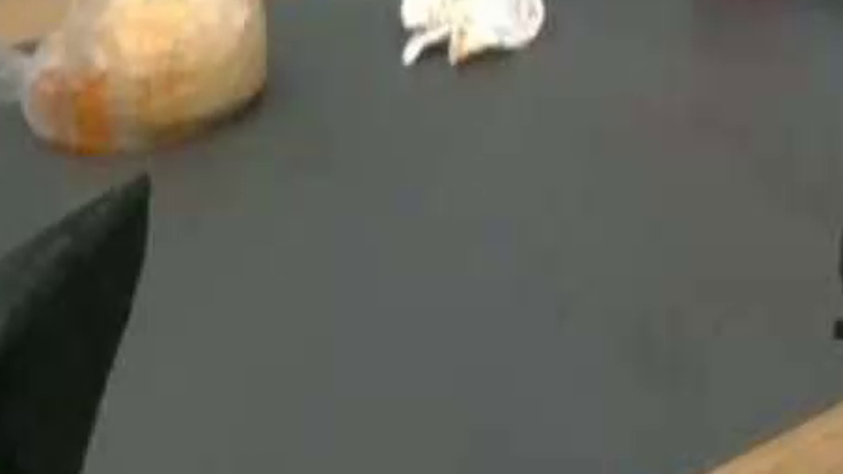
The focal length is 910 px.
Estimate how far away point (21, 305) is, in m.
0.094
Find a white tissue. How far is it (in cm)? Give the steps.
Pixel: (476, 4)
Opposite edges: (401, 6), (541, 0)
Size in pixels = √((541 - 401)² + (6 - 0)²) = 140 px
Actual size ≈ 6.7 cm
Depth = focal length × actual size / size in pixels = 910 × 6.7 / 140 = 43.5 cm
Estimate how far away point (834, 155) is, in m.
0.324
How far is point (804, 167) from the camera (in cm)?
32.1
